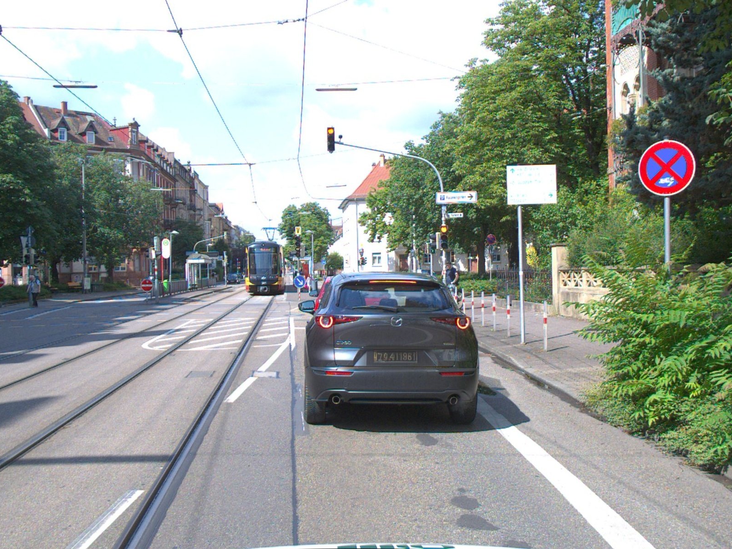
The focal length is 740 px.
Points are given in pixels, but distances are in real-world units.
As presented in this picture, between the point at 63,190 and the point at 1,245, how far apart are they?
7.02 m

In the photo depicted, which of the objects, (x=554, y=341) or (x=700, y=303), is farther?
(x=554, y=341)

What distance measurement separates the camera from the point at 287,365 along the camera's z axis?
41.1 feet

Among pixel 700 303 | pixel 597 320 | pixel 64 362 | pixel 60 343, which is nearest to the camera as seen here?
pixel 700 303

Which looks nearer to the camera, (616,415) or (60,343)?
(616,415)

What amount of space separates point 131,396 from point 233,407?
1.72 m

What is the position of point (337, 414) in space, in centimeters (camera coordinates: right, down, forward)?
(-29, 134, 746)

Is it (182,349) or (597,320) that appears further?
(182,349)

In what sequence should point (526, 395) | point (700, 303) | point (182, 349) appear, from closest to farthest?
1. point (700, 303)
2. point (526, 395)
3. point (182, 349)

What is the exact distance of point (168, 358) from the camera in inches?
529

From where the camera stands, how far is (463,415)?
7.40 m

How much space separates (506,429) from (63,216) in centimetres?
5092

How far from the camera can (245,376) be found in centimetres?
1101

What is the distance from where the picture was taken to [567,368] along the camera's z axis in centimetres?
1223

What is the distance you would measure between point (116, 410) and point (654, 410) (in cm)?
571

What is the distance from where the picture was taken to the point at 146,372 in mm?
11770

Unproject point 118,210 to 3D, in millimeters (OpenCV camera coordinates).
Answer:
(-23378, -5763, 69384)

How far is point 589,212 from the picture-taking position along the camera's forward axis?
75.5ft

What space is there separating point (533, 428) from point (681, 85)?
23.1 ft

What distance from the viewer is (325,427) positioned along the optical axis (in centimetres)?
711

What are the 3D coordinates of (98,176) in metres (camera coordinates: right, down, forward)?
(-24.31, -8.46, 66.73)

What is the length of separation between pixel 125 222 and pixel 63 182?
16.1 m

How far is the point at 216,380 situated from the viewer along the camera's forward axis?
10559mm
